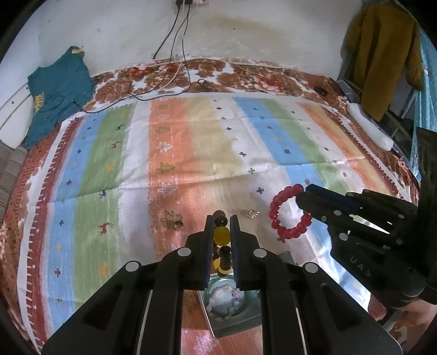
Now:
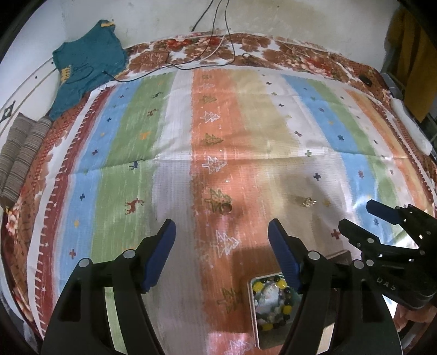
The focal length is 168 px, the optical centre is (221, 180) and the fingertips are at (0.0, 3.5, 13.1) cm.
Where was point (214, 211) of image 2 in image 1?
[169, 228]
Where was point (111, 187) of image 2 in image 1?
[85, 213]
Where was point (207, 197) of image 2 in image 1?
[163, 217]
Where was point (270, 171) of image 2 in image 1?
[216, 190]
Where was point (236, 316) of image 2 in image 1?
[198, 315]
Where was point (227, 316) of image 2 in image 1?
[190, 315]
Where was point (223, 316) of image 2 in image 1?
[187, 315]
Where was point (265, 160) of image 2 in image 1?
[211, 181]
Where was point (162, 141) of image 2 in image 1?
[124, 172]
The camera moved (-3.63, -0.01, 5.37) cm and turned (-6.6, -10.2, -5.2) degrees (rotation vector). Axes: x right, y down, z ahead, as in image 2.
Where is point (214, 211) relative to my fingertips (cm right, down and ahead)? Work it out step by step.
Same point in image 1: (169, 228)
Lens distortion: too large to triangulate
Depth by eye ≈ 24.6 cm
Right of the camera = (x - centre x) · depth / focal length = (214 - 221) · 24.6 / 168 = -1.0 cm
Down from the camera = (y - centre y) · depth / focal length = (211 - 180) · 24.6 / 168 = 4.5 cm
Offset = (right, down, depth) - fingertips = (-1.0, 4.5, 24.6) - (0.0, 3.5, 13.1) = (-1.0, 1.0, 11.5) cm
Would closing now pinch that exact spot? no
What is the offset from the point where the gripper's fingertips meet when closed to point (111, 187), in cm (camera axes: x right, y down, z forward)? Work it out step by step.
Same point in image 1: (85, 213)
Lens distortion: too large to triangulate
Depth by eye ≈ 25.8 cm
Right of the camera ≈ -20.0 cm
Down from the camera ≈ 1.3 cm
Offset = (right, down, depth) - fingertips = (-20.0, 1.3, 25.8) - (0.0, 3.5, 13.1) = (-20.0, -2.2, 12.7) cm
Would closing now pinch that exact spot? no
